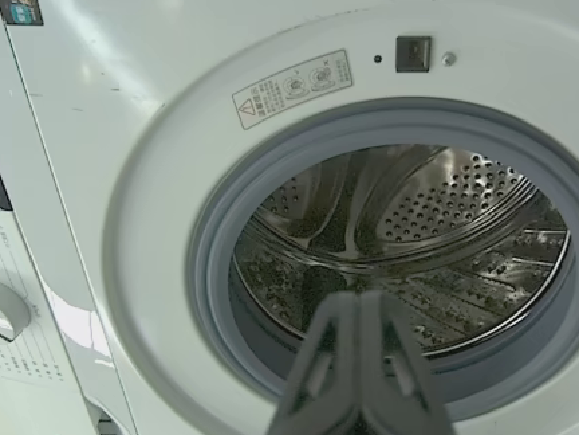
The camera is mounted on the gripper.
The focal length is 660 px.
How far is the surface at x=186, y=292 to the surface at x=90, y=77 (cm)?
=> 19.2 cm
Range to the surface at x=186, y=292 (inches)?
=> 21.6 in
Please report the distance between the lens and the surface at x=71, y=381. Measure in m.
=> 0.611 m
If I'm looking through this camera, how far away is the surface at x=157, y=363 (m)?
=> 0.600 m
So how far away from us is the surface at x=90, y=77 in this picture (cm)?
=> 43.3 cm
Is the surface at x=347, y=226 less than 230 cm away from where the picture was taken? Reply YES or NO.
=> YES
